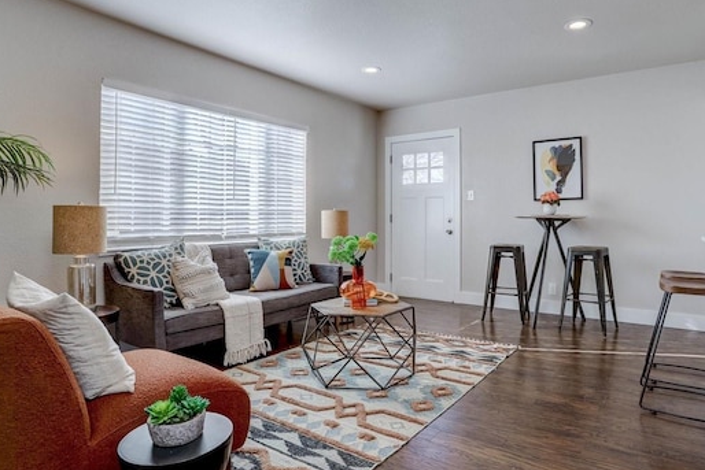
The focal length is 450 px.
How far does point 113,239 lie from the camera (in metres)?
3.46

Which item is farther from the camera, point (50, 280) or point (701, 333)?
point (701, 333)

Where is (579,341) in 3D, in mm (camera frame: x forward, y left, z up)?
(3732, -1913, -897)

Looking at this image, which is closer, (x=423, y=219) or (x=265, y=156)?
(x=265, y=156)

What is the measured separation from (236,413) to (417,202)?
14.4 feet

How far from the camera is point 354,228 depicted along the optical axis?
5.75 meters

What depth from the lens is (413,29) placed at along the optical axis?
340cm

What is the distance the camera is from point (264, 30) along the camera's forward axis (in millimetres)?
3496

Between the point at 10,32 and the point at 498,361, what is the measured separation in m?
3.90

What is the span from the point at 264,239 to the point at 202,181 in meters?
0.82

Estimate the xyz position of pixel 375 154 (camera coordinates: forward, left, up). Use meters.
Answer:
(6.13, -0.32, 1.11)

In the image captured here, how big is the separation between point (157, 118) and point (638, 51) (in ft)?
13.6

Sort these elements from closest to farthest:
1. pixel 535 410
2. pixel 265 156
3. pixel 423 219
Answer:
pixel 535 410 < pixel 265 156 < pixel 423 219

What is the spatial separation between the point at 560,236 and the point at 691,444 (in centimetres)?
299

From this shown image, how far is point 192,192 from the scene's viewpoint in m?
3.98

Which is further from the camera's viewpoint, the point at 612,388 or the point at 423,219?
the point at 423,219

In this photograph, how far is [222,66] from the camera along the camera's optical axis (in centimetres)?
415

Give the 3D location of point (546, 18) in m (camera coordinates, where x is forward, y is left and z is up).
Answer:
(3.17, -1.42, 1.59)

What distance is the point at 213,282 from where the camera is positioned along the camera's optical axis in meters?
3.43

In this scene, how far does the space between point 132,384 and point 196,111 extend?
2912 millimetres

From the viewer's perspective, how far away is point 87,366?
1.54 meters

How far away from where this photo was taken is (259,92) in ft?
14.8

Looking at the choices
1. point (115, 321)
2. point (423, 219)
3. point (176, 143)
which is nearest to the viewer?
point (115, 321)
